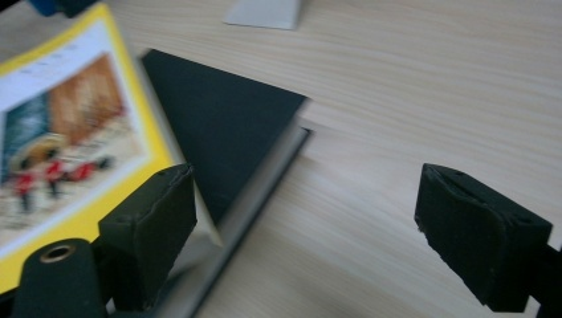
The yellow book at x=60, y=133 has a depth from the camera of 165mm.
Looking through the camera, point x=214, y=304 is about 153mm away.
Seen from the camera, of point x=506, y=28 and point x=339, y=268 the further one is point x=506, y=28.
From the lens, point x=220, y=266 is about 163mm away.
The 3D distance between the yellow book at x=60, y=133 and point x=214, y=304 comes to 131mm.
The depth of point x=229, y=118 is 175mm.
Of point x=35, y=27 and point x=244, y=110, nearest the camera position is point x=244, y=110.
